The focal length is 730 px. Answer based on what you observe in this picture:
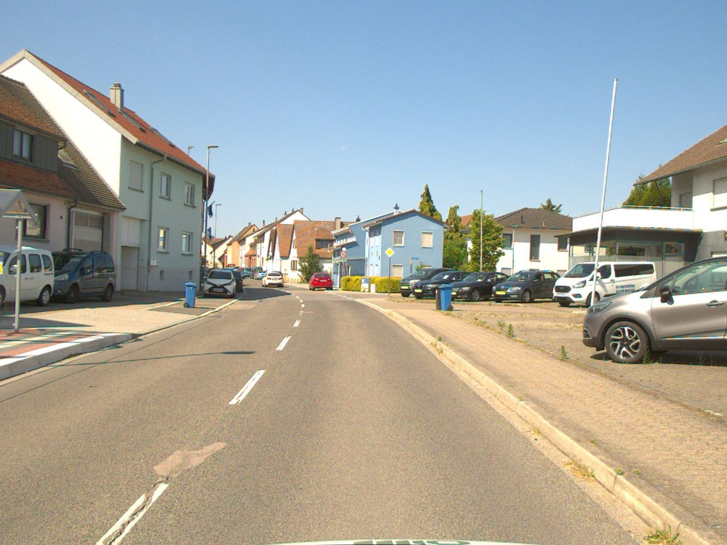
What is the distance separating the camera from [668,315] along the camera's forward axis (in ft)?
35.8

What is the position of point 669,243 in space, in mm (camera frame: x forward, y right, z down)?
(43638, 18329, -1648)

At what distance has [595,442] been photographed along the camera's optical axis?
6106mm

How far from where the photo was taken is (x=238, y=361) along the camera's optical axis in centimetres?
1237

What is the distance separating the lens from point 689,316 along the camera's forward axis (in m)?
10.4

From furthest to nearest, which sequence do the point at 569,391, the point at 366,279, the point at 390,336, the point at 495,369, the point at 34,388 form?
the point at 366,279 > the point at 390,336 > the point at 495,369 > the point at 34,388 > the point at 569,391

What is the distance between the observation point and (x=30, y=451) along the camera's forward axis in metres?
6.31

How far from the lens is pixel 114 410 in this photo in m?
8.16

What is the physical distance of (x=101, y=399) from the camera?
8.93 m

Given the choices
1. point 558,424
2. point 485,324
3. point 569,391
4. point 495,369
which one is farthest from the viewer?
point 485,324

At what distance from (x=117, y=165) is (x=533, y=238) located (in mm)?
40187

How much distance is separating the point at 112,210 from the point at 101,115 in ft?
15.3

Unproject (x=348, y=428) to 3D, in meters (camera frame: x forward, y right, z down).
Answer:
(7.31, -0.15, 1.48)

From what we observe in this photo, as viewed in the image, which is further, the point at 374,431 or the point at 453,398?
the point at 453,398

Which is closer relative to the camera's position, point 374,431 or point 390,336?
point 374,431

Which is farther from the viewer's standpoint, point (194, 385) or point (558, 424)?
point (194, 385)

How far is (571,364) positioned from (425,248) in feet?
170

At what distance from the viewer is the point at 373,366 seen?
11806 mm

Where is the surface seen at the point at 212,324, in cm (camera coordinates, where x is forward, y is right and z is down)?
(2173, -446, 146)

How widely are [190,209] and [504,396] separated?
127ft

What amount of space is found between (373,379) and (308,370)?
1.38 meters

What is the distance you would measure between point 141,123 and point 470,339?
3695 centimetres

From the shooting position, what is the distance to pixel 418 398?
8.97m
